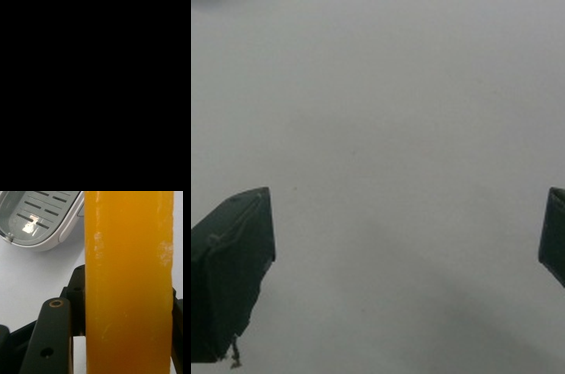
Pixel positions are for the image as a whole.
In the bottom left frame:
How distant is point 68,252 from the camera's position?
0.687 feet

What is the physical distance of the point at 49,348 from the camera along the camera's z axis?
0.179 ft

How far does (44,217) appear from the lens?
0.572 ft

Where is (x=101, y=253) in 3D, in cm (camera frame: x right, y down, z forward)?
(0.4, -1.2, 6.8)

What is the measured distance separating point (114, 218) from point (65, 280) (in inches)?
5.81

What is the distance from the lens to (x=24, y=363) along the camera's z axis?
1.97 inches

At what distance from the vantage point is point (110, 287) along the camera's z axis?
6.8cm

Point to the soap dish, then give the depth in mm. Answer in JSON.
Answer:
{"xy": [28, 217], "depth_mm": 182}

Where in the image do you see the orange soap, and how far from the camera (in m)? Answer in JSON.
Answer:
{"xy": [130, 278], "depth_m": 0.068}

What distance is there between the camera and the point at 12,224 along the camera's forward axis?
0.184 metres

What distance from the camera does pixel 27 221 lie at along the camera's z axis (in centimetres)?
18.1

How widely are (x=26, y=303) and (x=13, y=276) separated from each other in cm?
3.7

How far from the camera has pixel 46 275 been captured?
20.9cm

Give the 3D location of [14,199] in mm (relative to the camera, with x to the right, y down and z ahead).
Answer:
(-85, -92, 189)

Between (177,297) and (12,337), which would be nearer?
(12,337)

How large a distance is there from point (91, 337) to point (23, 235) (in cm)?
14.3

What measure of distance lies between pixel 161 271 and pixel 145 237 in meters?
0.016

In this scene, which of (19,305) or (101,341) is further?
(19,305)
